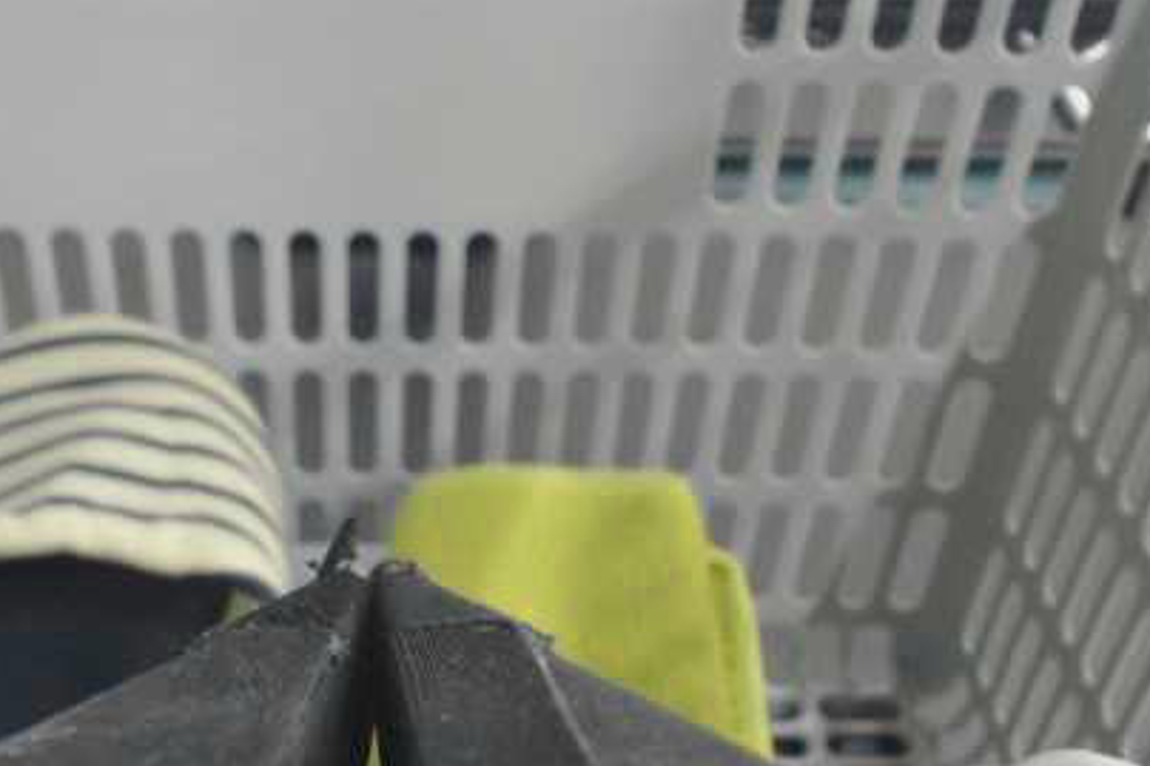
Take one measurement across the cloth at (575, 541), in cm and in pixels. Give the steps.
True size: about 9.2 cm
Edges: (442, 472), (758, 637)
Size in pixels = sqrt((758 - 442)^2 + (637 - 472)^2) = 356 px
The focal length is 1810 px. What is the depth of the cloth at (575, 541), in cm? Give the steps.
Depth = focal length * true size / size in pixels = 1810 * 9.2 / 356 = 46.8 cm
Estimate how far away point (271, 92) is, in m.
0.439
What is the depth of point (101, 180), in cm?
45.4
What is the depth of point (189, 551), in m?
0.393
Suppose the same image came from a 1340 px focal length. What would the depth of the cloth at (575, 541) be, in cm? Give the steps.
Depth = focal length * true size / size in pixels = 1340 * 9.2 / 356 = 34.6 cm
